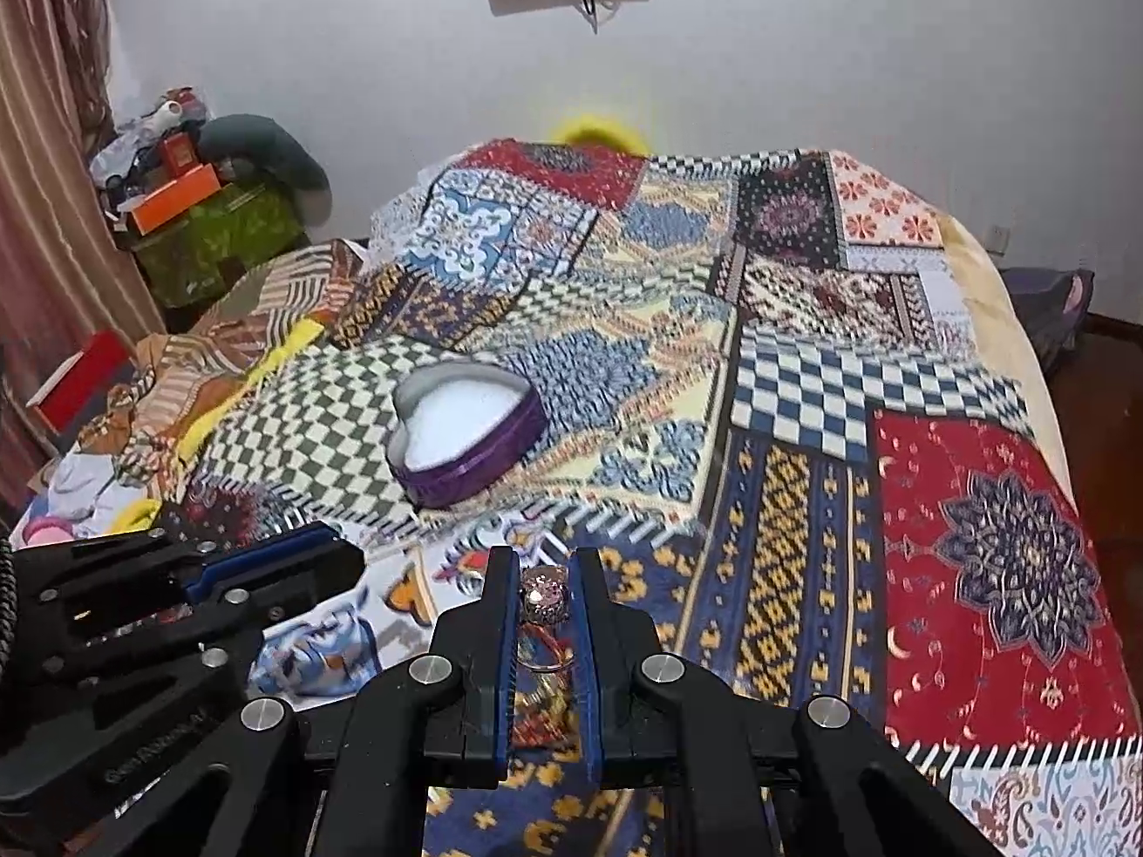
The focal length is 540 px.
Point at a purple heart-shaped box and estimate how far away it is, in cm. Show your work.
Pixel: (482, 466)
Edge pixels: (388, 465), (531, 383)
Apparent size = √((531 - 388)² + (465 - 383)²) = 165 px
Physical size ≈ 10.0 cm
Depth = focal length · physical size / apparent size = 540 · 10.0 / 165 = 32.7 cm
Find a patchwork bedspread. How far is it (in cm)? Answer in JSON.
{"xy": [987, 537], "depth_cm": 19.3}
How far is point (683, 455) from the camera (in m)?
0.263
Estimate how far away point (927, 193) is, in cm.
108.2
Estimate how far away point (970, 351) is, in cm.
37.5
